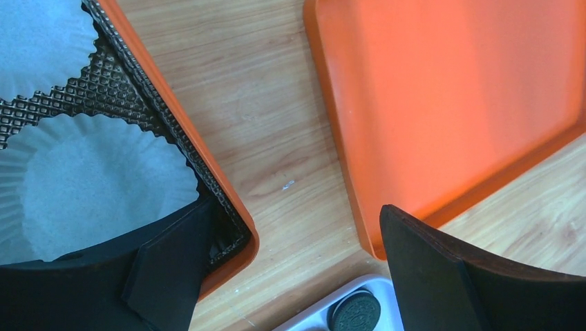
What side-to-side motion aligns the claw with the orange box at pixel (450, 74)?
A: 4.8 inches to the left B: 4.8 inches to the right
B
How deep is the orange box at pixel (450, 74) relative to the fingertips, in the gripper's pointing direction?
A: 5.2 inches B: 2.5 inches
A
